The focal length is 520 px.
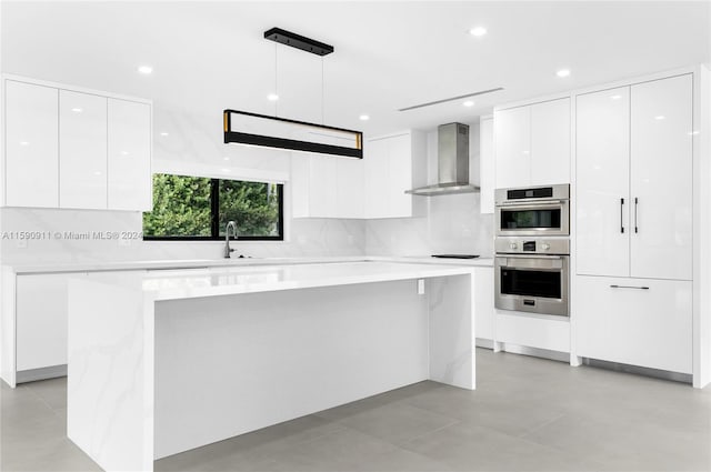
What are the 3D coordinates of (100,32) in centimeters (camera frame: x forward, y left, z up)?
(327, 160, 128)

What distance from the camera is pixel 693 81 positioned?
3879 mm

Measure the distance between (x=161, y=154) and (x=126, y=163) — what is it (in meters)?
0.74

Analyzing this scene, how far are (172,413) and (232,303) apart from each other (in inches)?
24.7

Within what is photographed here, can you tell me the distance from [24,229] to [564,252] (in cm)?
470

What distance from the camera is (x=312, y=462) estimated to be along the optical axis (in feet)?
8.32

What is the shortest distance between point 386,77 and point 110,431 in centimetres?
314

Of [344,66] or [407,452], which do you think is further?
[344,66]

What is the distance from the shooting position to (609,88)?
170 inches

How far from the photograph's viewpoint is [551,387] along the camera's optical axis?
3.85 metres

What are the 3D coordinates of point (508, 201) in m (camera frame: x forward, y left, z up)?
(4.98, -1.46, 0.33)

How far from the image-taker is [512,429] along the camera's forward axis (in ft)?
9.75

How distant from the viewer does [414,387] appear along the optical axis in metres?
3.86

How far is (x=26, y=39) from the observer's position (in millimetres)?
3379

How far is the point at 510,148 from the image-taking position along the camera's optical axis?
497 cm

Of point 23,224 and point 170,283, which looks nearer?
point 170,283

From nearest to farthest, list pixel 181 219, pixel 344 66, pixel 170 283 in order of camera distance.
pixel 170 283
pixel 344 66
pixel 181 219

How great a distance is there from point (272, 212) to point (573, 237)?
141 inches

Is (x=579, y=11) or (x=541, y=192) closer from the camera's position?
(x=579, y=11)

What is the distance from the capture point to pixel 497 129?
5.10m

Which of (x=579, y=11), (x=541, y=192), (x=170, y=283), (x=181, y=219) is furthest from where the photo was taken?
(x=181, y=219)

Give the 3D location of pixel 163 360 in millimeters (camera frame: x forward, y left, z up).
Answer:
(2604, 957, -622)

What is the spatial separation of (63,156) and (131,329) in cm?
280
